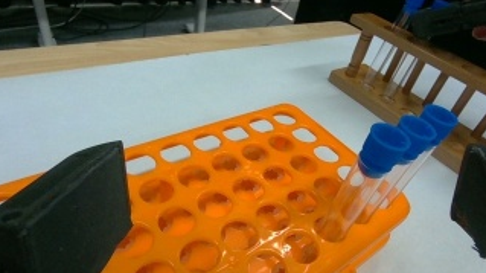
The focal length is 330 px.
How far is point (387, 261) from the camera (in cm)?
22.8
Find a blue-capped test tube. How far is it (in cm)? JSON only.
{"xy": [386, 145], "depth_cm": 12.6}
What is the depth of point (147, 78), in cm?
34.8
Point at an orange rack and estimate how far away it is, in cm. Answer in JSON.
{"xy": [221, 260], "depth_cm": 15.3}
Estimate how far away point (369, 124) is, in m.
0.359
